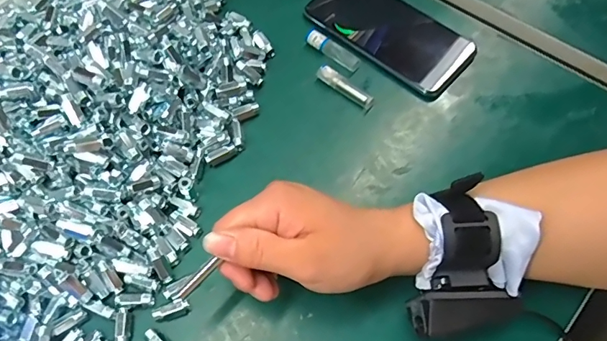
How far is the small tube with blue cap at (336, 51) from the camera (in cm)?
41.9
